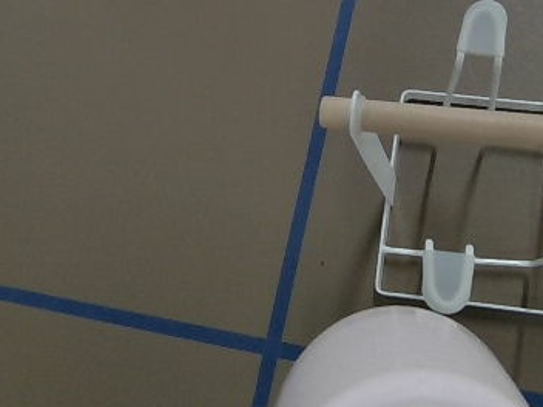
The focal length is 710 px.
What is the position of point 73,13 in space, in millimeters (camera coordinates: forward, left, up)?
(543, 147, 143)

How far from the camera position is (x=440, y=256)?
280mm

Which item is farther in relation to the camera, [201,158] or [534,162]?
[201,158]

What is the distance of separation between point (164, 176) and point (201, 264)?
2.64 inches

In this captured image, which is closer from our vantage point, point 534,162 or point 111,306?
point 534,162

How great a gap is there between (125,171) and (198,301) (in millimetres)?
105

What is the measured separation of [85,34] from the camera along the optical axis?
1.760 feet

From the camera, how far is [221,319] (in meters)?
0.467

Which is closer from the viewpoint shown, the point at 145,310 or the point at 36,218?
the point at 145,310

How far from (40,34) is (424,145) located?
0.982ft

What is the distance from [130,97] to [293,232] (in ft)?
0.512

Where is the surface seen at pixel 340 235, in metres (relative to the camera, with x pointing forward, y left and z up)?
(0.457, -0.044, -0.020)

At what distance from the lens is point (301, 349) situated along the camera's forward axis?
45.1cm

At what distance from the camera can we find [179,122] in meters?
0.503

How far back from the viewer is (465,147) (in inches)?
17.50

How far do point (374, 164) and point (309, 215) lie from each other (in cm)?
12.0

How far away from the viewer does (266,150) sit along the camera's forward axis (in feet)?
1.581

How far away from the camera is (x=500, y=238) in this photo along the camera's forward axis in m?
0.429

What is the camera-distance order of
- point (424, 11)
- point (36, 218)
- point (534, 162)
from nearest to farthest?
1. point (534, 162)
2. point (424, 11)
3. point (36, 218)

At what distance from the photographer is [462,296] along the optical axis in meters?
0.275

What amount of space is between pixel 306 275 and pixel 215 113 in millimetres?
130

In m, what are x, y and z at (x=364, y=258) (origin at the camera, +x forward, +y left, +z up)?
(0.450, -0.059, -0.035)

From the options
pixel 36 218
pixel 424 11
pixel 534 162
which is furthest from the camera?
pixel 36 218
